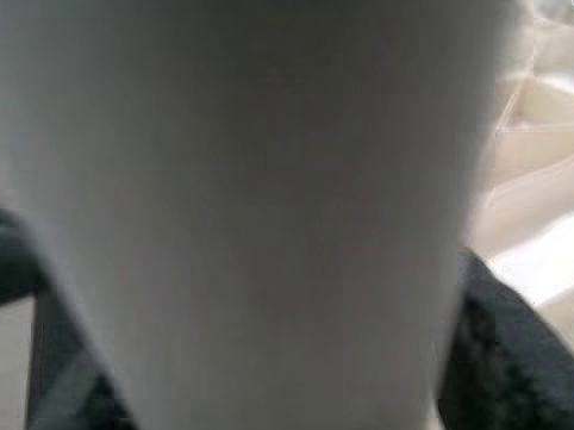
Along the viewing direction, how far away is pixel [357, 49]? 40 millimetres.
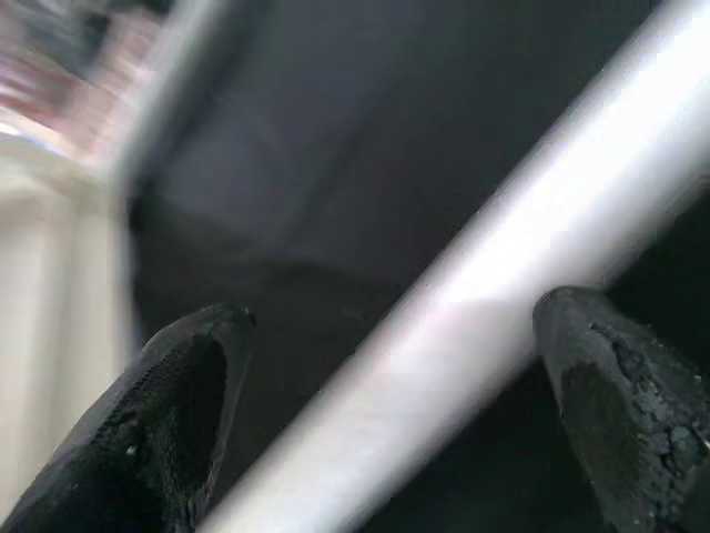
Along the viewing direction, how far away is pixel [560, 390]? 88 millimetres.
